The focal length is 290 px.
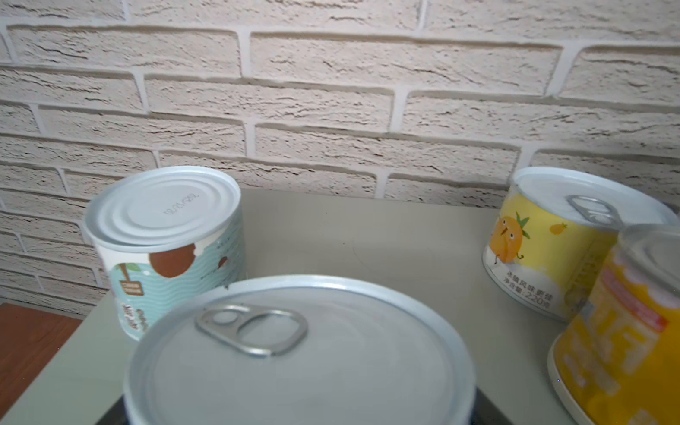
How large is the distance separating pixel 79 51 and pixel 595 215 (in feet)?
1.66

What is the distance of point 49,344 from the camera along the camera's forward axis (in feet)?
1.57

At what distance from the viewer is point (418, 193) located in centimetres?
37.4

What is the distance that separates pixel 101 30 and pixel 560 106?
0.50 meters

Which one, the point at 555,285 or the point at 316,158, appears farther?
the point at 316,158

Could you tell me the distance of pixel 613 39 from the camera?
0.925 ft

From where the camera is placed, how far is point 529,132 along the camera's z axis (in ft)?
1.08

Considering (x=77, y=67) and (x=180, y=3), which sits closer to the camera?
(x=180, y=3)

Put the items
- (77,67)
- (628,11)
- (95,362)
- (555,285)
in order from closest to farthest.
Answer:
(95,362), (555,285), (628,11), (77,67)

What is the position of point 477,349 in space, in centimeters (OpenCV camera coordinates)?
(7.2, 6.8, 17.4)

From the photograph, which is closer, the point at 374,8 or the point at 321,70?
the point at 374,8

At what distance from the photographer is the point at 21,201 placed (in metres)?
0.43

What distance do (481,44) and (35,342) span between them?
80.9 centimetres

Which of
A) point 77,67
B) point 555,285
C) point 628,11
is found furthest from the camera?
point 77,67

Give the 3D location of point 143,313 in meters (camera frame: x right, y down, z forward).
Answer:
(-0.095, 0.046, 0.132)

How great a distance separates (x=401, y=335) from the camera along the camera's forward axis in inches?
3.15

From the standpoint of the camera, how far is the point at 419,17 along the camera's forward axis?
0.28m

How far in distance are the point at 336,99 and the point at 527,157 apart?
0.706ft

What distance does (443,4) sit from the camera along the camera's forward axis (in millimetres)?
269

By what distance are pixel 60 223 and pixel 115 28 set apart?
0.35 meters

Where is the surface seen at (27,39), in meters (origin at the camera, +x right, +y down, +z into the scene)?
(-0.386, -0.201, 0.294)

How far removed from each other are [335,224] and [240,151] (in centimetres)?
18.4

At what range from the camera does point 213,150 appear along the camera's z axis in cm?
36.0
